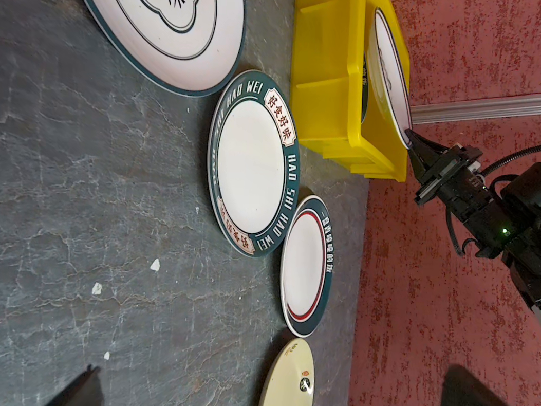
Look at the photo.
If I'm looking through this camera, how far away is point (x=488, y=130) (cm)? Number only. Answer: 82.2
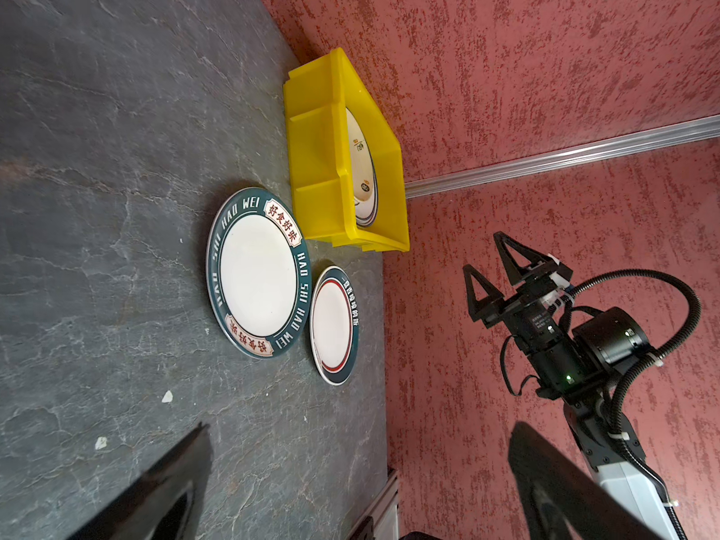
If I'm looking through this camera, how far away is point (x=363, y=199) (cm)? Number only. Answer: 54.3
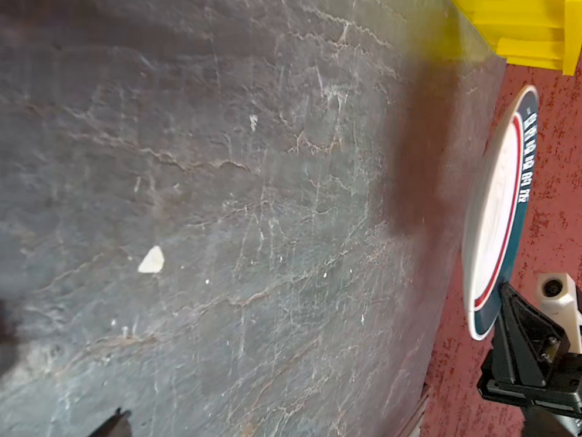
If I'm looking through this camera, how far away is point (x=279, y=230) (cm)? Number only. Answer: 18.4
